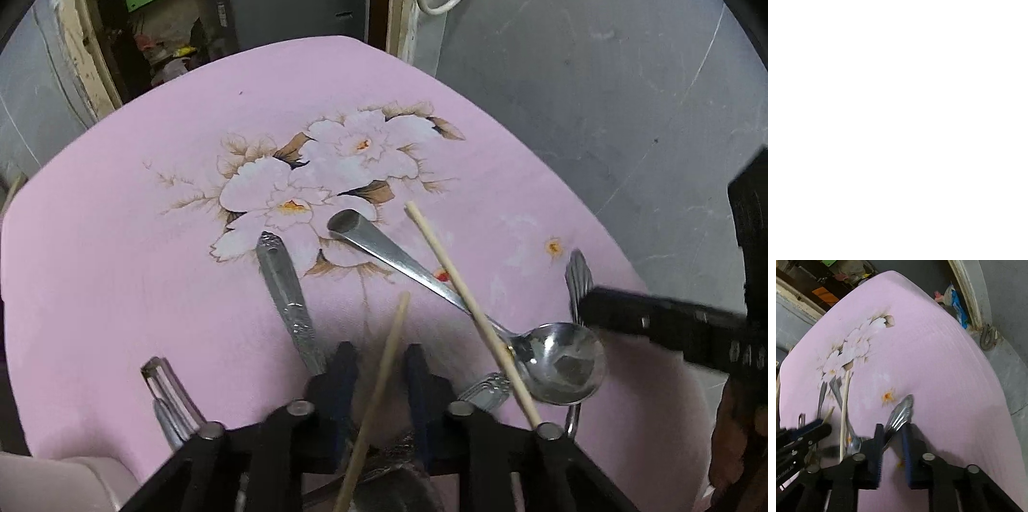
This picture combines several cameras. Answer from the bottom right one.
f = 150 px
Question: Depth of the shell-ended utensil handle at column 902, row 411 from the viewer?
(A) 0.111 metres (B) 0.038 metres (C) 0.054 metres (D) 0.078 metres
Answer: A

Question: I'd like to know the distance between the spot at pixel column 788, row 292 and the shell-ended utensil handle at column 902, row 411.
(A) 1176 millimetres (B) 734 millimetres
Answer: B

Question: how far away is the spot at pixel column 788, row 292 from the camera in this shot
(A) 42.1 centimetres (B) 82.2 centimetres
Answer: A

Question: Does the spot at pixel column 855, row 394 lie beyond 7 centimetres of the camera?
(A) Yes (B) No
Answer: A

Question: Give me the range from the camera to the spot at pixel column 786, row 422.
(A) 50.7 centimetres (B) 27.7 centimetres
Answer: B

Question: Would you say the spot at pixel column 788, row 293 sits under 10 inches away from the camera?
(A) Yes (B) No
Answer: B

